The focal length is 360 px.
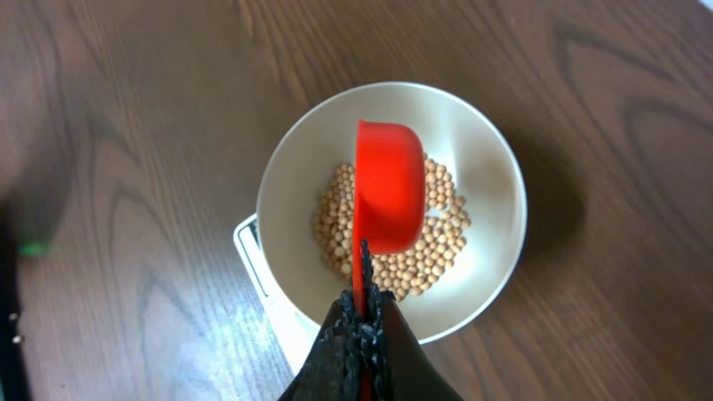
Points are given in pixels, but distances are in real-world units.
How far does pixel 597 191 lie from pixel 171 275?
397 millimetres

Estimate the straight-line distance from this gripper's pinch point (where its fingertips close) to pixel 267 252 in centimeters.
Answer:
15.1

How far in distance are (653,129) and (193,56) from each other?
0.467 metres

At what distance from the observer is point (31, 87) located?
47.0 cm

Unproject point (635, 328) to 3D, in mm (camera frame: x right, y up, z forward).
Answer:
(210, -96, 266)

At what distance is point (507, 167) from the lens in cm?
21.8

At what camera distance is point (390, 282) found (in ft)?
0.875

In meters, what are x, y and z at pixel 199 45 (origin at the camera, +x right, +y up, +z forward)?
(-0.181, 0.181, 0.424)

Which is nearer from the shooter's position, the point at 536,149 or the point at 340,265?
the point at 340,265

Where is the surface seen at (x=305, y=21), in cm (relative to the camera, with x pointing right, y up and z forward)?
(-5.2, 19.6, 39.9)

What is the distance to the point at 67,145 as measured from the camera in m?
0.432

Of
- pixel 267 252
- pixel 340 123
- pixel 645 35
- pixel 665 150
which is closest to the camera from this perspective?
pixel 267 252

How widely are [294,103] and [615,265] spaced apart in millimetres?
321

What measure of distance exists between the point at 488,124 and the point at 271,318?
234mm

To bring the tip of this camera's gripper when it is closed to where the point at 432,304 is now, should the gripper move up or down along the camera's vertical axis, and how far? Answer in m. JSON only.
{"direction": "down", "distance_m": 0.037}

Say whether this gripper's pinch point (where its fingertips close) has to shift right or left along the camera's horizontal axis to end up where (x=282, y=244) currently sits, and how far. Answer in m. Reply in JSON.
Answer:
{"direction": "left", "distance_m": 0.049}

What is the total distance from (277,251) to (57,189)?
347mm

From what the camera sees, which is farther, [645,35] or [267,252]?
[645,35]

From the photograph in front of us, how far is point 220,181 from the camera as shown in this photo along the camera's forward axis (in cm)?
37.3

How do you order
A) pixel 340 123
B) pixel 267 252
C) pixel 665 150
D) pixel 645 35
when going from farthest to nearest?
pixel 645 35, pixel 665 150, pixel 340 123, pixel 267 252

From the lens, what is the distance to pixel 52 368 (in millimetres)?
364

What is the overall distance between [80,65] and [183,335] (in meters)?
0.376

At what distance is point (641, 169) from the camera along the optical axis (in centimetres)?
29.1

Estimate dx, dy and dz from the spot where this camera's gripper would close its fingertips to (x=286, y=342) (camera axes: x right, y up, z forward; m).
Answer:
(-0.056, -0.087, 0.210)

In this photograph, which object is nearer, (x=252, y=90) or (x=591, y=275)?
(x=591, y=275)

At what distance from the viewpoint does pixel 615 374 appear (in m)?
0.262

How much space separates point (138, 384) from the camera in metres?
0.340
